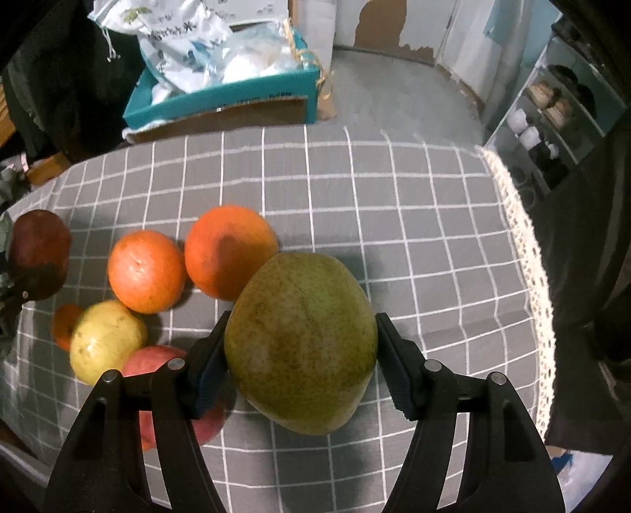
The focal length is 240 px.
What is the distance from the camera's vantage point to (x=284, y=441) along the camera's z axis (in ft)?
0.458

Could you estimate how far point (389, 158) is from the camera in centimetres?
20.9

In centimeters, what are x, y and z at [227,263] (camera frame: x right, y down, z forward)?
(-4.6, 0.5, 14.0)

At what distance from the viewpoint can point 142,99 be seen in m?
0.328

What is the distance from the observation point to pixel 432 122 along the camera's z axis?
2.675 feet

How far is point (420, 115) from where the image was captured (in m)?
0.828

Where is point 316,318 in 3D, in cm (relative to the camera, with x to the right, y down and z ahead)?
(0.4, 2.1, 8.0)

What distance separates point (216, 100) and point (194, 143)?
0.180 metres

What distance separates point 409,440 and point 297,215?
0.693 ft

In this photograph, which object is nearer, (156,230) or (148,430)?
(148,430)

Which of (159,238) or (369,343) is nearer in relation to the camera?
(369,343)

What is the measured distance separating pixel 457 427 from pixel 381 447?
0.070 meters

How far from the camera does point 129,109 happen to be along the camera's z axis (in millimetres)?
289

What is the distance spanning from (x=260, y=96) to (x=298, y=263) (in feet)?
1.185

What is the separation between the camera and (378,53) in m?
1.071

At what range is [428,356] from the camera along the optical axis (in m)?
0.161

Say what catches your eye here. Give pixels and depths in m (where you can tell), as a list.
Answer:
- shoe rack (552, 115)
- yellow pear (107, 341): 0.112 m
- green-yellow pear (302, 339): 0.076 m

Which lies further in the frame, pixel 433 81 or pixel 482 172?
pixel 433 81
